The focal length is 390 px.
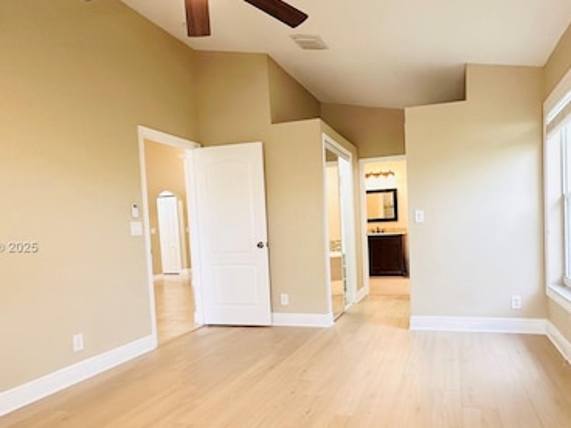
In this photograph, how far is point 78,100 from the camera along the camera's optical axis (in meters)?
3.43

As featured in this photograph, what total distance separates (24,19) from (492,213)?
4078 mm

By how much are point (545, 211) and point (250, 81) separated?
3357 mm

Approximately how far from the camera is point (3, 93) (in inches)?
115

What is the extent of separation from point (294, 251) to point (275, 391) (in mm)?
2006

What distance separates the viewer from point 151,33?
421 cm

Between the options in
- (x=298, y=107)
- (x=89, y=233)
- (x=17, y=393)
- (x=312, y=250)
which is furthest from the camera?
(x=298, y=107)

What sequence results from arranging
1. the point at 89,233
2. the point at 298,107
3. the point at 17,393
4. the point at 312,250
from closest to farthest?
the point at 17,393
the point at 89,233
the point at 312,250
the point at 298,107

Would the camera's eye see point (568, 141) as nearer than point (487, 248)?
Yes

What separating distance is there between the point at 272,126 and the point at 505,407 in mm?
3540

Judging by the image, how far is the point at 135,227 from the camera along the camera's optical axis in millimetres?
3879

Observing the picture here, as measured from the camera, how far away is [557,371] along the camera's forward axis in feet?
8.37

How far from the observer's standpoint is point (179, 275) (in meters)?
9.76

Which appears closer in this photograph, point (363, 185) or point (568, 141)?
point (568, 141)

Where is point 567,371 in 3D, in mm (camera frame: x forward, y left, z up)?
(2535, -2050, -1144)

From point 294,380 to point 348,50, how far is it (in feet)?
9.99

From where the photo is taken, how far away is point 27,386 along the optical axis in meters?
2.82

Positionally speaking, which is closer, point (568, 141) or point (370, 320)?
point (568, 141)

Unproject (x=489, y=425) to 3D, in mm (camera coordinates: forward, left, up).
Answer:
(1930, -1115, -1156)

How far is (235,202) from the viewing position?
4575 millimetres

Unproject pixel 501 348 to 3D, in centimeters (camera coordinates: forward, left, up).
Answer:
(314, -190, -118)

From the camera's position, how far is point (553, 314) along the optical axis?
3246mm

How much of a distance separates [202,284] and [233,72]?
8.02 ft
